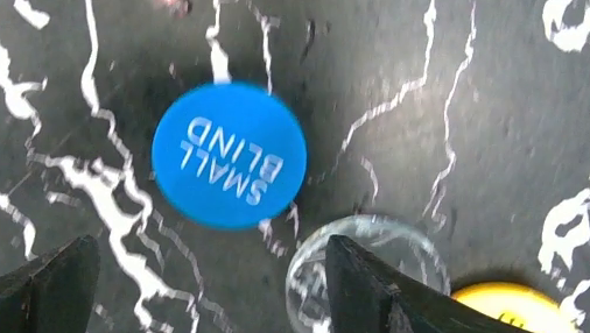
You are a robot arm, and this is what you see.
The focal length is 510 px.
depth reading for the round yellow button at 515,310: 18.0 cm.
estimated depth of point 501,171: 17.4 cm.
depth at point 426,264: 18.5 cm.
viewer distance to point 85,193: 17.0 cm.
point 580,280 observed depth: 19.2 cm.
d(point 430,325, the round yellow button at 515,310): 11.6 cm.
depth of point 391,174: 17.3 cm.
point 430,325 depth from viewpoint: 8.1 cm.
